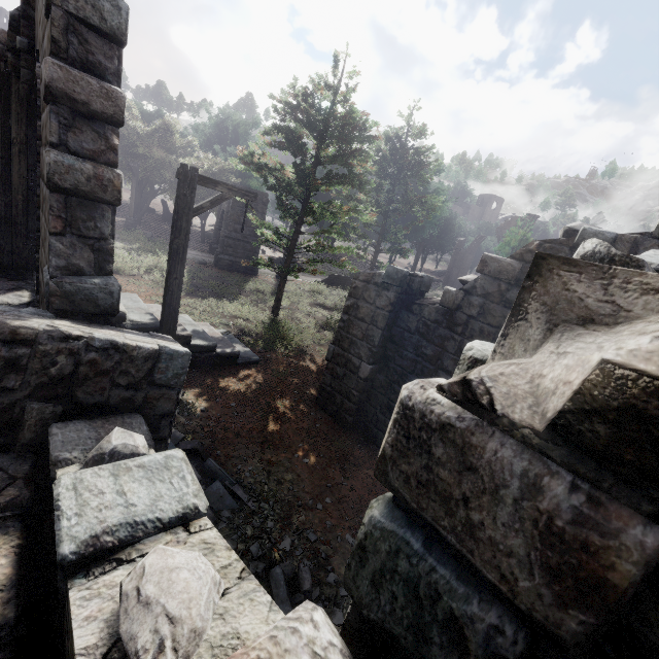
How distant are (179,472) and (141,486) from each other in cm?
25

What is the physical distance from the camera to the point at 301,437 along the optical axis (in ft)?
24.7

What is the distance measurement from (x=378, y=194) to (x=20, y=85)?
1862cm

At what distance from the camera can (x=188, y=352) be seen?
3740mm

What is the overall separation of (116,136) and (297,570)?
6403mm

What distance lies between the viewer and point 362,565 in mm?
1256

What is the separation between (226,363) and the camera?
9.41m

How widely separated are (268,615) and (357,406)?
6.70 meters

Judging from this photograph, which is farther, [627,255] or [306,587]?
[306,587]

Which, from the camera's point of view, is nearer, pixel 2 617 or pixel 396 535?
pixel 396 535

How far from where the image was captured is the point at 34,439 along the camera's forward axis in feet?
10.1

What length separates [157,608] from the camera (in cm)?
134

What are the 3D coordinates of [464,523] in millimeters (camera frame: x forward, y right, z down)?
(1005, 413, 592)

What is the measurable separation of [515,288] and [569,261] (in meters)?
5.34

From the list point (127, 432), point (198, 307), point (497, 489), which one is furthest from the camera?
point (198, 307)

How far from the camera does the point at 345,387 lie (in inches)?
323

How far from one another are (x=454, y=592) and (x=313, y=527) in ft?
16.7

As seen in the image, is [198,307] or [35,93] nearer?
[35,93]

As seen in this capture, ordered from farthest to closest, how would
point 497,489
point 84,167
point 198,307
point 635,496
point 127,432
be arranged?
point 198,307 → point 84,167 → point 127,432 → point 497,489 → point 635,496

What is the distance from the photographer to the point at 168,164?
1057 inches

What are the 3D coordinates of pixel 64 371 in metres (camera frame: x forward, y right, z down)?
(3.16, -2.54, 0.40)

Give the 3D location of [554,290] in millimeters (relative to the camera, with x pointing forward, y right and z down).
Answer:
(1146, 782, -134)

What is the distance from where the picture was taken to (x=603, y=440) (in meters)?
0.80
